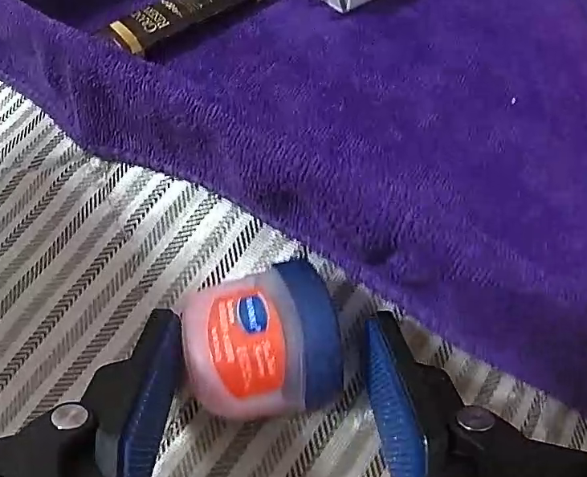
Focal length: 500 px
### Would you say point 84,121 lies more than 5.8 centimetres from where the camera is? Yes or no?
Yes.

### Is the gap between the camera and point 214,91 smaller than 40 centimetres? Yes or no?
Yes.

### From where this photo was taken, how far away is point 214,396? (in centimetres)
I'd say 10.7 centimetres.

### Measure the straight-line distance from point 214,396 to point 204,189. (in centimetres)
Looks like 6.6 centimetres.

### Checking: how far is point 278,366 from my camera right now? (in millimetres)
I'd say 105 millimetres.

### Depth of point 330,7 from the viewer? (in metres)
It's about 0.184 metres away.

